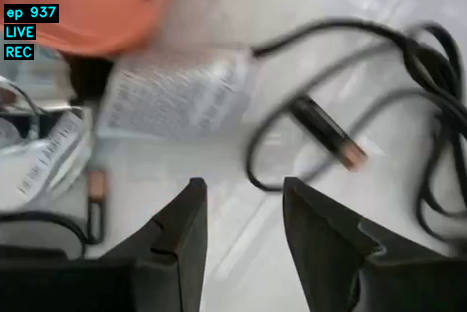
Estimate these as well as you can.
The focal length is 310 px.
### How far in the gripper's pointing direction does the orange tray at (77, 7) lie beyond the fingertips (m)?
0.087

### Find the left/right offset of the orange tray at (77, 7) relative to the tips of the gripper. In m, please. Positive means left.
+0.087

